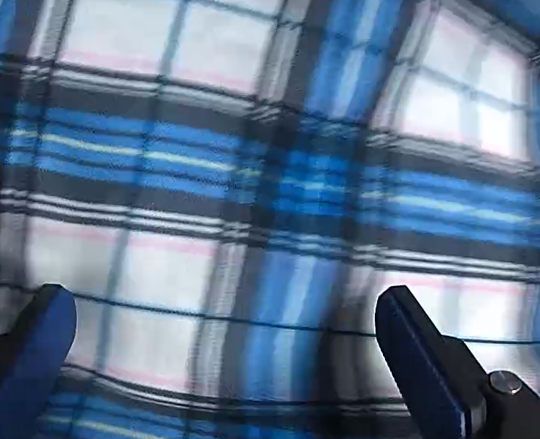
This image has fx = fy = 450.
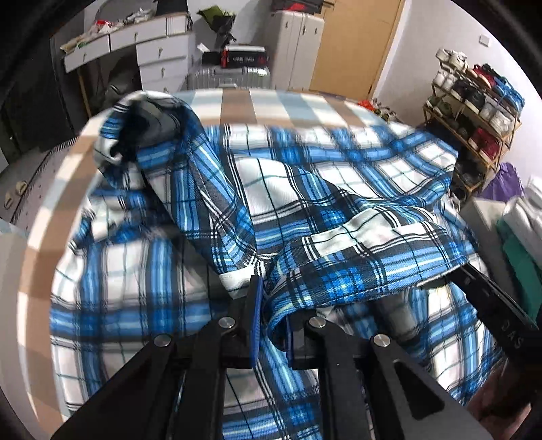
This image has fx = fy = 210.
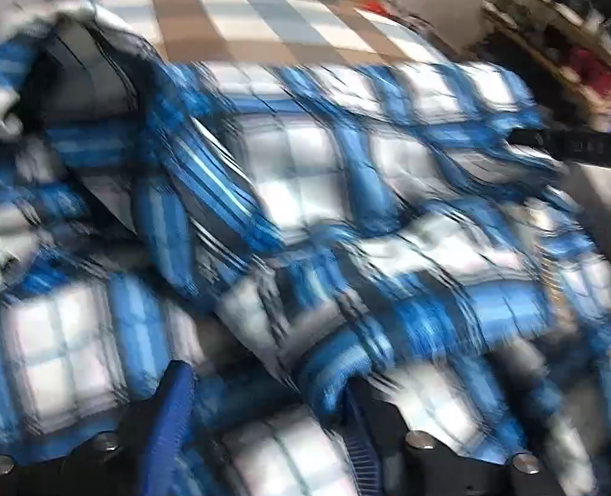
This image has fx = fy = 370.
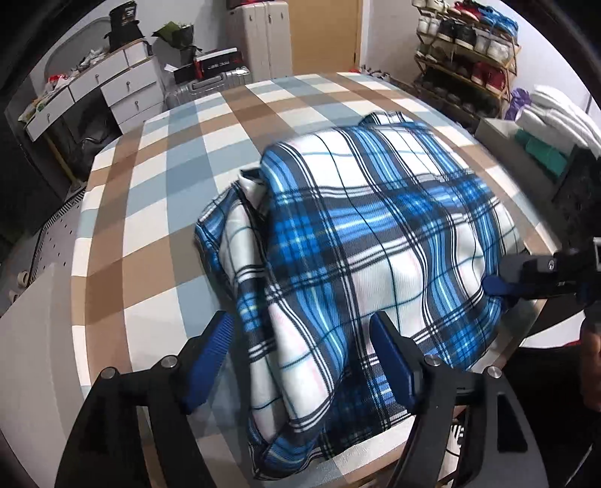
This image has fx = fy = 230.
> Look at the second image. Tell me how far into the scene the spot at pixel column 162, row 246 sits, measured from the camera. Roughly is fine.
16 cm
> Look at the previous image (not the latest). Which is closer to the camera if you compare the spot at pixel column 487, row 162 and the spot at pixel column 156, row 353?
the spot at pixel column 156, row 353
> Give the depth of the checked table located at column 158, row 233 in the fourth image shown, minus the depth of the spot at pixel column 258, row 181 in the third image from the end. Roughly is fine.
3 cm
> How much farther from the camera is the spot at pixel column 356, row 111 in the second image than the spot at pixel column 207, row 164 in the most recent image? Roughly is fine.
18 cm
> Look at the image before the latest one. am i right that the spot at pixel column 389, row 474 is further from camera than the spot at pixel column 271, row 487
no
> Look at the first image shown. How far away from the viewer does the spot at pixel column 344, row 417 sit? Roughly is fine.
12 cm
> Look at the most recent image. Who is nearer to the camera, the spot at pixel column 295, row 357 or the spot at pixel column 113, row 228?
the spot at pixel column 295, row 357
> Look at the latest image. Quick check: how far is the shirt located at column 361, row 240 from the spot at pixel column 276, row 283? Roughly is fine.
5 cm
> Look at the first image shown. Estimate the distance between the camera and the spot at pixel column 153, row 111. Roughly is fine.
12 cm
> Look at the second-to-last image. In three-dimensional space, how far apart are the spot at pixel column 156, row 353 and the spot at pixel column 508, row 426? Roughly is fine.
21 cm
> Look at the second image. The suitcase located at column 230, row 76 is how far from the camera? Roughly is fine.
86 cm
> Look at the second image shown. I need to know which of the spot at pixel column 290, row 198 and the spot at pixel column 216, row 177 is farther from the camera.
the spot at pixel column 290, row 198
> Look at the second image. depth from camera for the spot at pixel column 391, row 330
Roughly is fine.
15 cm
